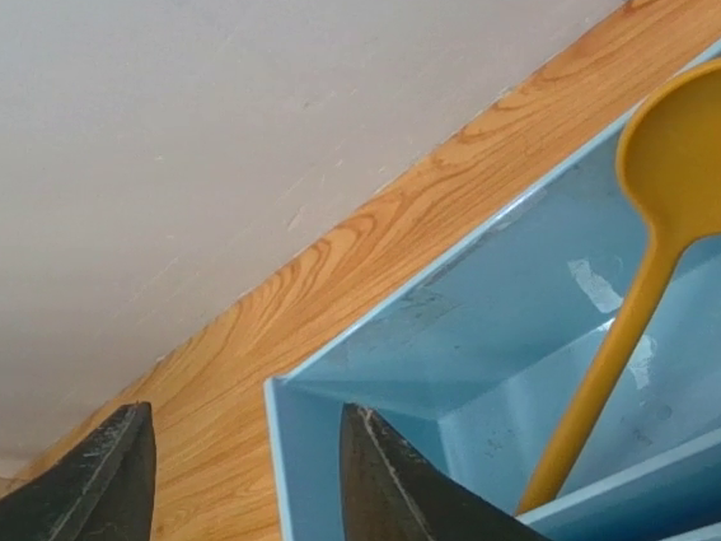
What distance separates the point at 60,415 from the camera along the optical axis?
52.6 centimetres

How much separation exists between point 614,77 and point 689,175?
0.107 meters

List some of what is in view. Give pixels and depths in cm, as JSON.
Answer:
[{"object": "yellow spoon", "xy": [665, 203], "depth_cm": 18.9}]

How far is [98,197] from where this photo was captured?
32.8 centimetres

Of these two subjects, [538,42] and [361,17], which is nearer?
[361,17]

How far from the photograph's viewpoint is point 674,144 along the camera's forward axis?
0.594 feet

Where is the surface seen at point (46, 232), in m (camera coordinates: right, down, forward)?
(-0.136, -0.017, 0.341)

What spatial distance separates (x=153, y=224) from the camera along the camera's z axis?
0.352 metres

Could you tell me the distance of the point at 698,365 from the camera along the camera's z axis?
23.6 centimetres

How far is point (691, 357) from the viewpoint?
0.238m

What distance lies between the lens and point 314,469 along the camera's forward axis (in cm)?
24.5

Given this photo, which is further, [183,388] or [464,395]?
[183,388]

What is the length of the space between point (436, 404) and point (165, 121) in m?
0.140

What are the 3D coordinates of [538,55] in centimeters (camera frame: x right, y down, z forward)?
(6.0, -7.4, 30.3)

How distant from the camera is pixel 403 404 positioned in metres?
0.284

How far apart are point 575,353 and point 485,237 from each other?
0.072 m

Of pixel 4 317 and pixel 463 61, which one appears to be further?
pixel 4 317

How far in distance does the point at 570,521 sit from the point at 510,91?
0.594 feet
